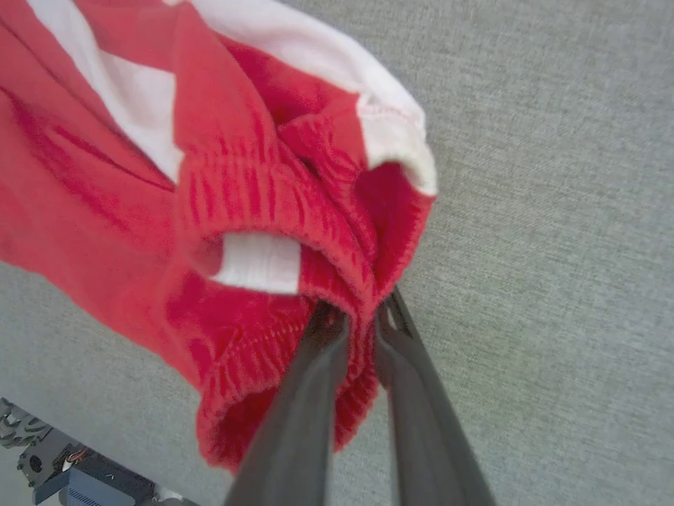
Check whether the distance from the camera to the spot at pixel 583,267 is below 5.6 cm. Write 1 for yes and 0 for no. 0
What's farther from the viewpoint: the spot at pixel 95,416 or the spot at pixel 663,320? the spot at pixel 95,416
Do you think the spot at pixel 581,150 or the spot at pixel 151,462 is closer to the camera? the spot at pixel 581,150
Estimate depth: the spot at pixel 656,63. approximately 10.0 cm
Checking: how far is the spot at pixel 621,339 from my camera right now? approximately 10.7 cm
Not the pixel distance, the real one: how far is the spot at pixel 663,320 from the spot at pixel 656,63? approximately 8.0 cm
